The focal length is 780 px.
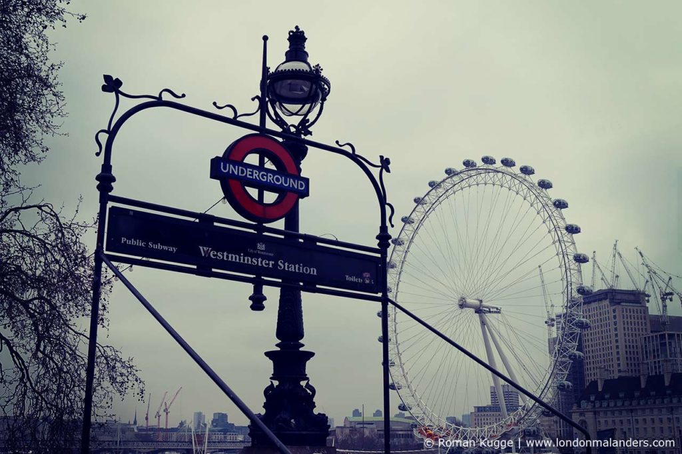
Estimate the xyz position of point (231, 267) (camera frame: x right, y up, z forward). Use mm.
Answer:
(-1330, -493, 9414)

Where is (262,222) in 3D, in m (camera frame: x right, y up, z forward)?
(-1.02, 0.06, 10.09)

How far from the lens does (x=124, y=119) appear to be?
9.02 m

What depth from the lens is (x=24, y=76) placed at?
11.1 meters

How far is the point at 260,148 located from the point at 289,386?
10.2 ft

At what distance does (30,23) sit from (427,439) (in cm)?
5429

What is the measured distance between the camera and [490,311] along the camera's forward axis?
53.4 metres

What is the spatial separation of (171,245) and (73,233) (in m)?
2.97

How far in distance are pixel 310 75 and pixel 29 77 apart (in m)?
4.01

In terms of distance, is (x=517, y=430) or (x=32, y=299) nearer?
(x=32, y=299)

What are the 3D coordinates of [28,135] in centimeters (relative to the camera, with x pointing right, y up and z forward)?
(-450, 131, 1117)

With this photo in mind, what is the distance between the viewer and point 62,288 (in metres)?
10.8

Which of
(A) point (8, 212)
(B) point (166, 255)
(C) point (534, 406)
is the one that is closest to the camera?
(B) point (166, 255)

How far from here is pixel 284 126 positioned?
36.7 feet

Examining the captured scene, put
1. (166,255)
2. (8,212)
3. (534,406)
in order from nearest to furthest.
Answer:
(166,255)
(8,212)
(534,406)

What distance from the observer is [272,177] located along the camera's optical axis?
10203 millimetres

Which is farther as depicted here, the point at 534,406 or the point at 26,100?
the point at 534,406

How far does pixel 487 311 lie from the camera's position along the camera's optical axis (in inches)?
2103

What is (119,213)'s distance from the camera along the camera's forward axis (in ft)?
28.4

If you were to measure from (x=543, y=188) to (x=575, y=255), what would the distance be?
17.0 ft

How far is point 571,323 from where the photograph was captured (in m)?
55.3

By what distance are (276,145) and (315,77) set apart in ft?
4.22

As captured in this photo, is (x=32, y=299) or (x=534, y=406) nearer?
(x=32, y=299)
